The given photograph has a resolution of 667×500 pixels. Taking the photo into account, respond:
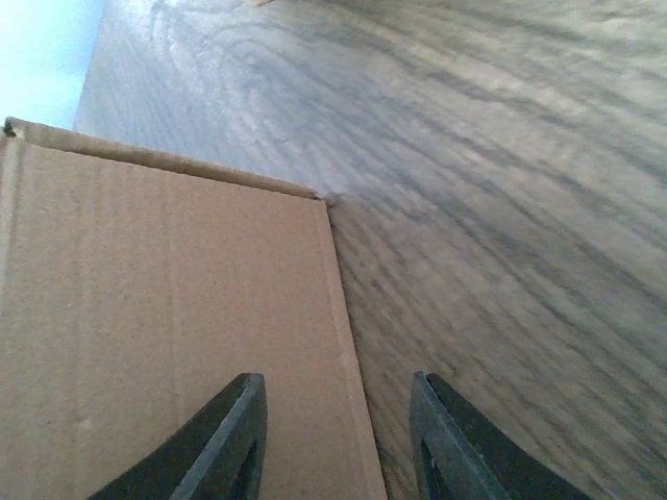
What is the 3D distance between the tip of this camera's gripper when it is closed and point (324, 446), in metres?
0.025

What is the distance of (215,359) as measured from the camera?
0.332ft

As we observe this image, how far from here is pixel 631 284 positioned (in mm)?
79

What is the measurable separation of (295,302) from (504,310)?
0.060 meters

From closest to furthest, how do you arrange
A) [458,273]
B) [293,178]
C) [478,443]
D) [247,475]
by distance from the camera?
[478,443]
[247,475]
[458,273]
[293,178]

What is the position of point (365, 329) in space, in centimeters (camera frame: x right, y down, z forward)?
(1.1, 2.5, 12.9)

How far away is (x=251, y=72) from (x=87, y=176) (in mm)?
125

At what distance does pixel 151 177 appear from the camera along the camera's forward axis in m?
0.112

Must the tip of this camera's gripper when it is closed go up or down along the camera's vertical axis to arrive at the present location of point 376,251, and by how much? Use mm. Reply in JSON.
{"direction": "up", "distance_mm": 34}

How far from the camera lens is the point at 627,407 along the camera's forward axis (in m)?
0.078

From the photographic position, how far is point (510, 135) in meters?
0.101

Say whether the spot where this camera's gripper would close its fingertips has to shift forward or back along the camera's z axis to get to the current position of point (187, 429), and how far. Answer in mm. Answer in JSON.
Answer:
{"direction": "back", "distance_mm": 31}

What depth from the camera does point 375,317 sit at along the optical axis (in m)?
0.126

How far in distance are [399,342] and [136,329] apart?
2.76 inches

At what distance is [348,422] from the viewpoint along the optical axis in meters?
0.120

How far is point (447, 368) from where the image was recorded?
106 millimetres

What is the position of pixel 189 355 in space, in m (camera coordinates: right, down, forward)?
(-0.034, 0.025, 0.098)

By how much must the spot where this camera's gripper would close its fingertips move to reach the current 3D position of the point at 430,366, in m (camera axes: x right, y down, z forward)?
(0.025, -0.003, 0.015)

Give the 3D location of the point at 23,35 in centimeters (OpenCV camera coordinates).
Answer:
(-38.7, -26.9, 50.7)

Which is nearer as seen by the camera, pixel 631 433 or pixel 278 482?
pixel 631 433

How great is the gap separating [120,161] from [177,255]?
0.098ft

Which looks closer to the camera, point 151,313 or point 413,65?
point 151,313

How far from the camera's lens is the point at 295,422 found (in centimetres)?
10.8

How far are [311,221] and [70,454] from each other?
0.307 feet

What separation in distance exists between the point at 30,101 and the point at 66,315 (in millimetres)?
620

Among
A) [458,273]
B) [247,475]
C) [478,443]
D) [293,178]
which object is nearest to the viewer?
[478,443]

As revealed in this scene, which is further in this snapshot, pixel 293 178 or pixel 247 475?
pixel 293 178
